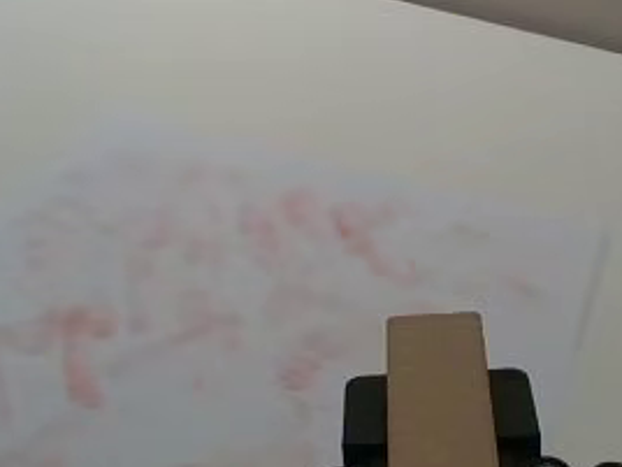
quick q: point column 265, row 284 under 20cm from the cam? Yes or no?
no
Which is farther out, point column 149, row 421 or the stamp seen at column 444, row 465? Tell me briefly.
Point column 149, row 421 is the more distant one.
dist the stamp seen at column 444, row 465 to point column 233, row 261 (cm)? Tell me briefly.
I'd say 17.9cm.
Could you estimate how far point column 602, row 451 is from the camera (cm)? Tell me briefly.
It's about 25.4cm away.
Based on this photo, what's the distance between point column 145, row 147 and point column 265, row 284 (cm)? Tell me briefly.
It's about 9.5cm.
